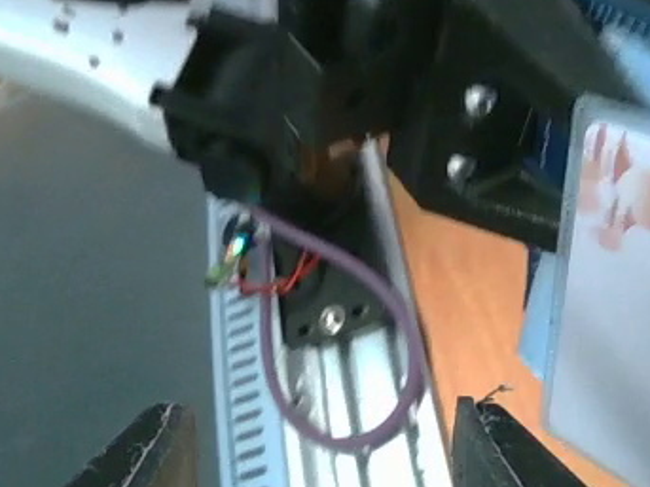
Measured point to point, the surface at column 518, row 78 and the surface at column 622, row 431 are 79 mm apart.
In this image, the depth of the surface at column 641, row 402 is roughly 155 mm.
The picture puts the surface at column 431, row 137 at a depth of 171 mm.
From the viewpoint of this photo, the surface at column 48, row 453 is 501 mm away.
